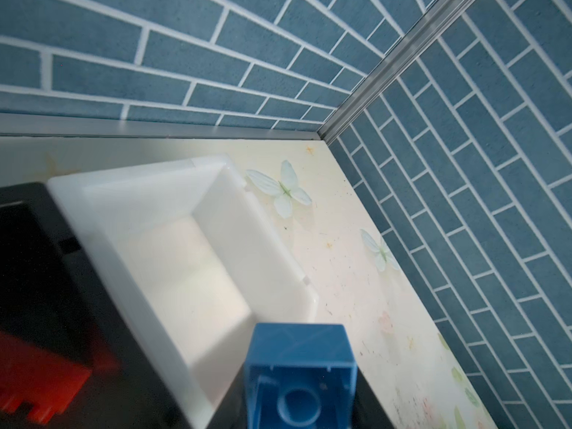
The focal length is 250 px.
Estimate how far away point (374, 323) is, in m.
0.373
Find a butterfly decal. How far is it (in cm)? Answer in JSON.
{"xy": [285, 189], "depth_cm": 37.6}
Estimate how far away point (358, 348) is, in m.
0.327
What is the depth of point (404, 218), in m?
0.550
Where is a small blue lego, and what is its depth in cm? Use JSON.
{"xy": [300, 361], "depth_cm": 7.0}
